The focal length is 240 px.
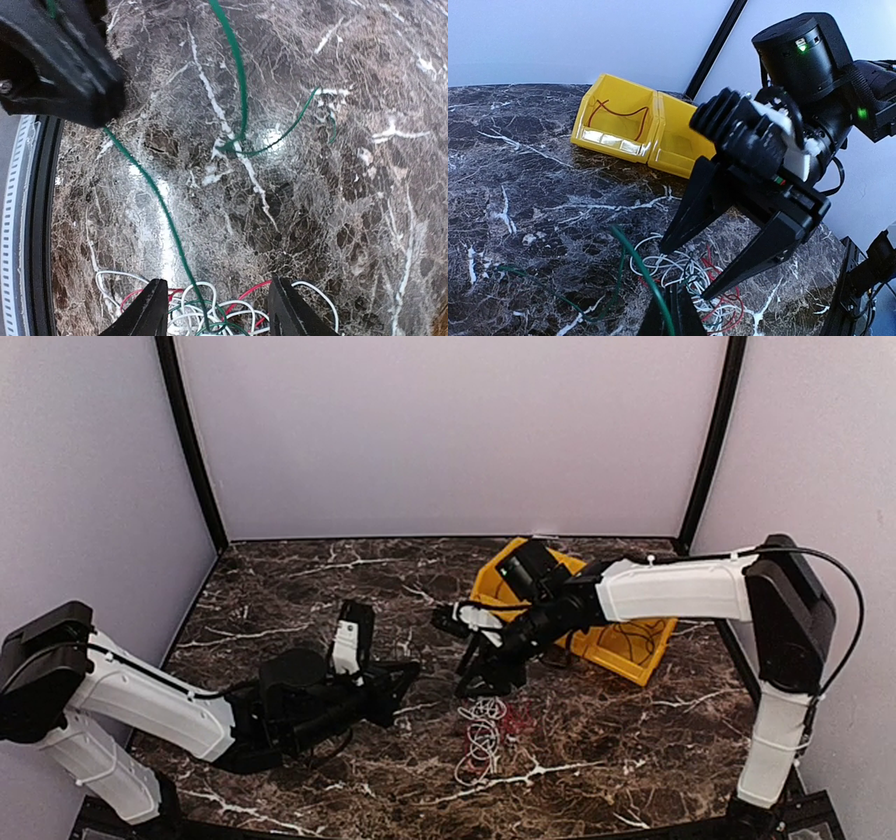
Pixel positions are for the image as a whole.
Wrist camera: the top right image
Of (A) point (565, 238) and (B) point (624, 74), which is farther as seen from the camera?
(B) point (624, 74)

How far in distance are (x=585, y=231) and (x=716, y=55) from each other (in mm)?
751

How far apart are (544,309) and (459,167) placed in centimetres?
21.0

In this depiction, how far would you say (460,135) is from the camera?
26.3cm

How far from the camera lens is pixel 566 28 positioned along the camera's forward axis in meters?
0.442

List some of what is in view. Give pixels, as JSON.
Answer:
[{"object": "loose red wire", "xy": [612, 113]}, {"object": "green wire", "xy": [638, 259]}]

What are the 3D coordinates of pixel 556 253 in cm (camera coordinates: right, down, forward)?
(-11.4, 8.7, 22.3)

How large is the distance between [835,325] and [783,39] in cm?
43.5

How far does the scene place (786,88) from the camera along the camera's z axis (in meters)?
0.160

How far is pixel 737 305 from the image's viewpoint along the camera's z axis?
260 mm

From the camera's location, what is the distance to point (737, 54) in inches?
28.52

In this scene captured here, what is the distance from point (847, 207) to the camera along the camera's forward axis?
1.785ft

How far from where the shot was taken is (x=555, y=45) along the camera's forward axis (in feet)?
1.490

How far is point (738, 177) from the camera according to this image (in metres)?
0.163

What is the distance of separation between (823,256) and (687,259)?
341 mm

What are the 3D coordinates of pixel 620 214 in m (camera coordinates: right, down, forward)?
(-0.059, 0.058, 0.301)

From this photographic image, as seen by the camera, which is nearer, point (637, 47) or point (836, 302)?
point (836, 302)

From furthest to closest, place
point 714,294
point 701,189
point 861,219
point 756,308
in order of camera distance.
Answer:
1. point 861,219
2. point 756,308
3. point 701,189
4. point 714,294
